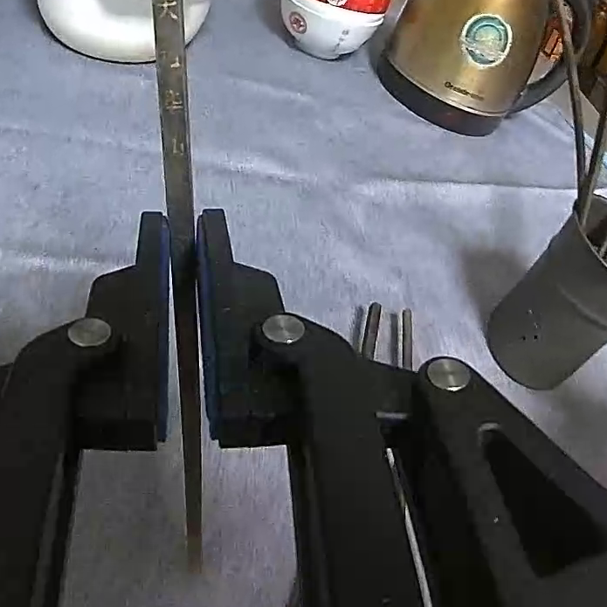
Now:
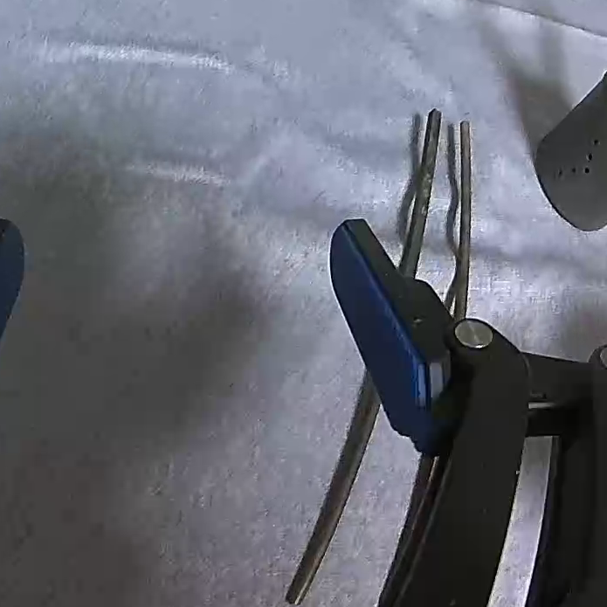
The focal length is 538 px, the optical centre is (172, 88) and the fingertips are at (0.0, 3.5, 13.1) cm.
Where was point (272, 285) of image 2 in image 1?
[212, 482]
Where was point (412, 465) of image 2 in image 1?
out of view
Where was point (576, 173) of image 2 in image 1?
[526, 340]
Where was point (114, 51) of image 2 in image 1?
[64, 262]
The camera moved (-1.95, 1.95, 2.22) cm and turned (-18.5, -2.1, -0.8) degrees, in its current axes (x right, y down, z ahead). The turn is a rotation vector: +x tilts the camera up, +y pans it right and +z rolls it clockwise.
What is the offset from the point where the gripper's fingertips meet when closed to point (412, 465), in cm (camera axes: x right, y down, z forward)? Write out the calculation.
Same point in image 1: out of view, so can't triangulate
Estimated depth ≈ 16.2 cm
Right of the camera ≈ 9.8 cm
Down from the camera ≈ 15.4 cm
Offset = (right, down, depth) − fingertips = (9.8, 15.4, 16.2) − (0.0, 3.5, 13.1) = (9.8, 11.9, 3.1) cm
Is that point where the fingertips would close? no
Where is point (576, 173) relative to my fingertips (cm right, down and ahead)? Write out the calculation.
Same point in image 1: (526, 340)
Lens distortion: too large to triangulate
Estimated depth ≈ 24.1 cm
Right of the camera ≈ 23.2 cm
Down from the camera ≈ 4.9 cm
Offset = (right, down, depth) − fingertips = (23.2, 4.9, 24.1) − (0.0, 3.5, 13.1) = (23.2, 1.4, 11.0) cm
Is that point where the fingertips would close? no
